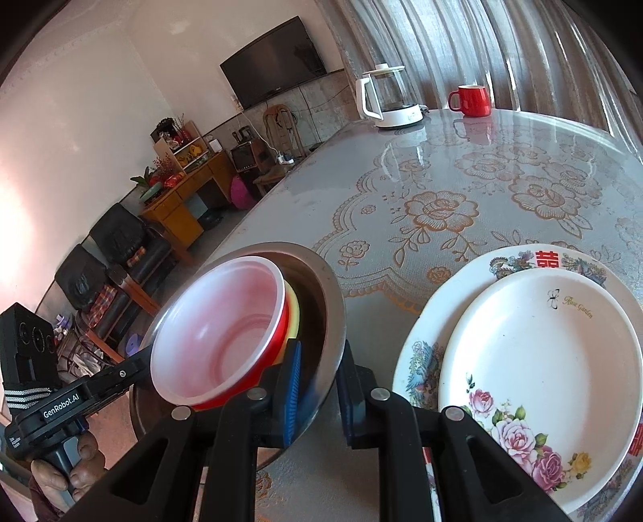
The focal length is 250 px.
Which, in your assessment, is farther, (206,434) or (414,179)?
(414,179)

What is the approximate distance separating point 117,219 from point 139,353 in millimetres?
2819

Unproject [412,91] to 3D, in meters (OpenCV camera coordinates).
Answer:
(0.247, -0.485, 0.459)

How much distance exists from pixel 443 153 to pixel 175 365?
475 mm

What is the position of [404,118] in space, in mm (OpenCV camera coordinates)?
(218, -401, 486)

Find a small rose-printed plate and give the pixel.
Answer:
(539, 353)

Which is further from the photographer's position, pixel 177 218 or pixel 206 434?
pixel 177 218

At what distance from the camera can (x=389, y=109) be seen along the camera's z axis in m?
0.49

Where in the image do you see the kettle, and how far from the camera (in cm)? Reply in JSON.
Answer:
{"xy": [388, 98], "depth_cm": 47.4}

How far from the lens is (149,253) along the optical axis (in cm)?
209.7

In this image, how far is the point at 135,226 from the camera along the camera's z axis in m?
2.12

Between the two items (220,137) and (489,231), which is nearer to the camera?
(489,231)

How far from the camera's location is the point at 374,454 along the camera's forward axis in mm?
123

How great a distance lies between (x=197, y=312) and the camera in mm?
176

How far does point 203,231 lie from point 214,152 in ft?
3.33

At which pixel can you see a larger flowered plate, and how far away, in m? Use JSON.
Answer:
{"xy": [422, 361], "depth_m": 0.119}

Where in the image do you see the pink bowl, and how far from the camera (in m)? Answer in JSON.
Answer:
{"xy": [225, 329], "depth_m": 0.179}

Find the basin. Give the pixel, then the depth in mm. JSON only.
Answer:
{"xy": [333, 297], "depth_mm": 126}

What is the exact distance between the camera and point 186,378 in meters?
0.14

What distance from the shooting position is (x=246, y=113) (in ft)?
6.73

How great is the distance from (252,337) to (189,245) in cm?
270.4

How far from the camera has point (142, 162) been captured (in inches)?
85.70
